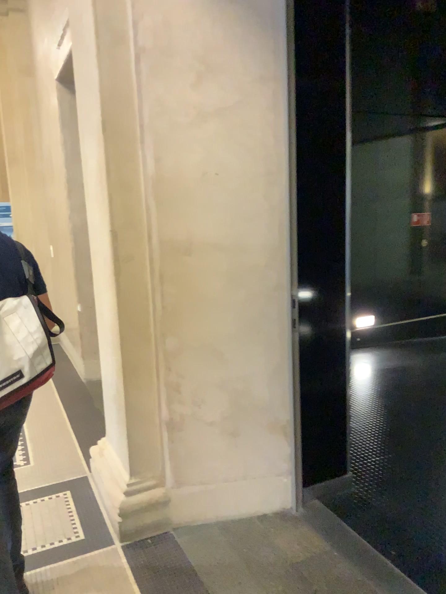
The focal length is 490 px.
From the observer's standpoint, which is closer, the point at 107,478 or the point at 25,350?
the point at 25,350

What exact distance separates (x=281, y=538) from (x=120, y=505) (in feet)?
2.57

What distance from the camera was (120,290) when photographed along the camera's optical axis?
2.32 metres

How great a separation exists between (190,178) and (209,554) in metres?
1.71

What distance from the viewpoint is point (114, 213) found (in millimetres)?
2246

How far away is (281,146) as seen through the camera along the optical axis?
7.44 feet

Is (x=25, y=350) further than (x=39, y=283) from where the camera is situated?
No

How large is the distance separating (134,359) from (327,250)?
1.09 meters

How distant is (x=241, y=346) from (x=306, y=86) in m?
1.26

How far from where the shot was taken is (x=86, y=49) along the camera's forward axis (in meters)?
2.18

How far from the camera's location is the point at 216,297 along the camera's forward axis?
234cm

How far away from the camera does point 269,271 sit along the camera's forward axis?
2355 millimetres

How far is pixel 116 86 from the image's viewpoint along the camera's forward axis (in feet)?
7.10

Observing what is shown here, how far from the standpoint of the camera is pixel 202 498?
2490 mm

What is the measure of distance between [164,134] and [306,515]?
6.55 feet

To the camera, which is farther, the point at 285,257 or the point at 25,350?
the point at 285,257

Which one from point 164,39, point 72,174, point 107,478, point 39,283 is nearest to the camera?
point 39,283

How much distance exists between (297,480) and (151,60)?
2.15 meters

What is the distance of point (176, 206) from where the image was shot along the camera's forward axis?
2.25 m

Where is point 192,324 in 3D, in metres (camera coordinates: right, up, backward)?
(-0.15, -0.14, -2.35)

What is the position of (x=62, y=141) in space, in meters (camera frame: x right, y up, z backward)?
(-1.44, 1.37, -4.41)

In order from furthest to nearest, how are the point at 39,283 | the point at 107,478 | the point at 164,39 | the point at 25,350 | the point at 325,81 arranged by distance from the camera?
the point at 107,478
the point at 325,81
the point at 164,39
the point at 39,283
the point at 25,350

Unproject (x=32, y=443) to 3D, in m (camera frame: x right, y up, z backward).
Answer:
(-1.27, -0.99, -3.29)
